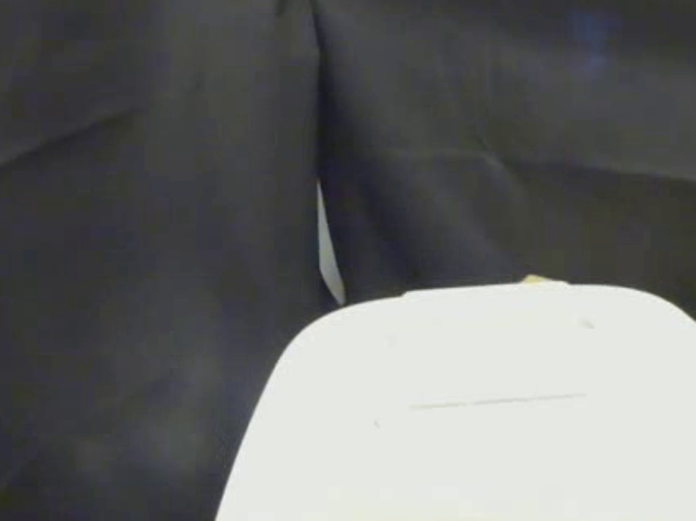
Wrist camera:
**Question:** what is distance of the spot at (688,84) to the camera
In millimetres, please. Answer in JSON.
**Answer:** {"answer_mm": 461}

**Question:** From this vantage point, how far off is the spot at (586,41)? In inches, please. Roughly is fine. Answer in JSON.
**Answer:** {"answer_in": 21}

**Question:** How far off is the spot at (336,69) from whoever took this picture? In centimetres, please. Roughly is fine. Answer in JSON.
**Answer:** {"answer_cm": 77}

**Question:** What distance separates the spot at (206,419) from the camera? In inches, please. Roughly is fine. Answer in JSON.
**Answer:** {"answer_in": 31}

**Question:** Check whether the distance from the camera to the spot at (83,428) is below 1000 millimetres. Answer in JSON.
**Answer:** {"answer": true}

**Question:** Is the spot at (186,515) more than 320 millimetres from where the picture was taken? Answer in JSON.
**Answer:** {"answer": true}

